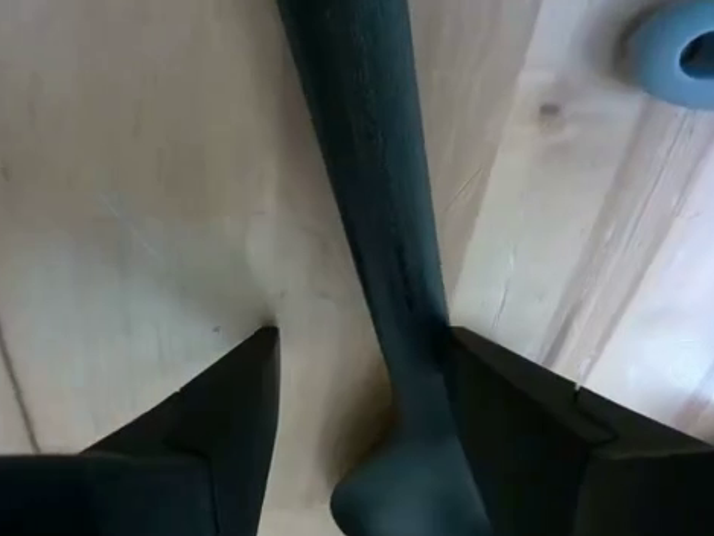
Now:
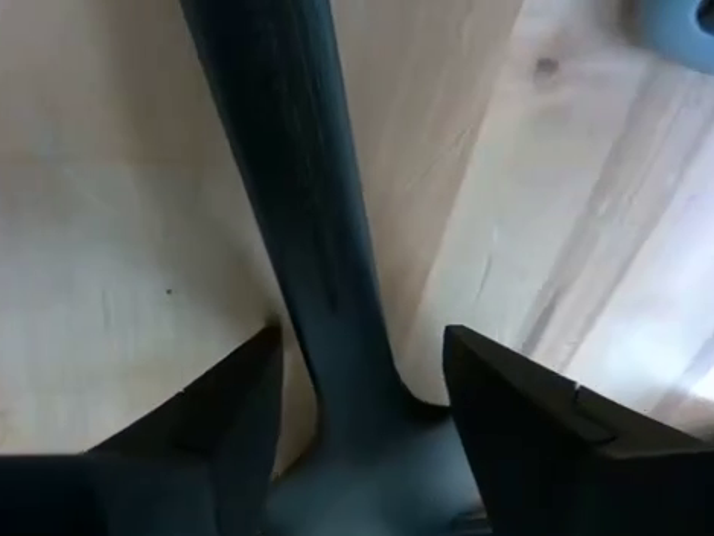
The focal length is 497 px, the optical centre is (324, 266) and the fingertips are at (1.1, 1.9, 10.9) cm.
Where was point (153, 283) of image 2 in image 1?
[196, 321]
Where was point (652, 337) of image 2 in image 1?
[667, 348]
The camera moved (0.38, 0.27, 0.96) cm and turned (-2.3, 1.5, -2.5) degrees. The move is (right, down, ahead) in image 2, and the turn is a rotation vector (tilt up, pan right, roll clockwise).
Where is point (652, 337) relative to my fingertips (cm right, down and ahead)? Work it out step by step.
Match in image 1: (667, 348)
Lens distortion: small
With the camera's turn undone = (667, 348) rotated by (2.3, -1.5, 2.5) degrees = (643, 341)
Shift in x = 643 - 652 = -9 px, too small to triangulate
Depth: about 14.9 cm
Right of the camera: about 10.0 cm
Down from the camera: about 2.2 cm
From the fingertips = (right, down, depth) - fingertips = (10.0, 2.2, 14.9) - (1.1, 1.9, 10.9) = (8.9, 0.3, 4.0) cm
Between the fingers? no
